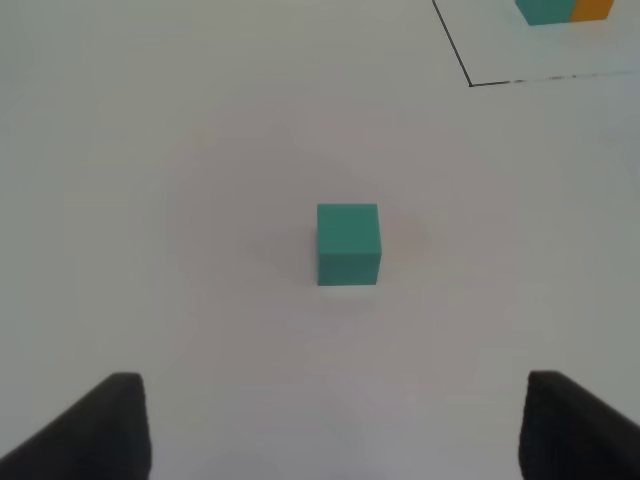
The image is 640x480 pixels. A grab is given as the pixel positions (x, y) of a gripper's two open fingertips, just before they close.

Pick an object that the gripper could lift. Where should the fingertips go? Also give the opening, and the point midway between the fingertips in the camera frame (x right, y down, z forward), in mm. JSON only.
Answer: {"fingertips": [[300, 256], [393, 255]], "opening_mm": 60, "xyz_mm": [14, 8, 389]}

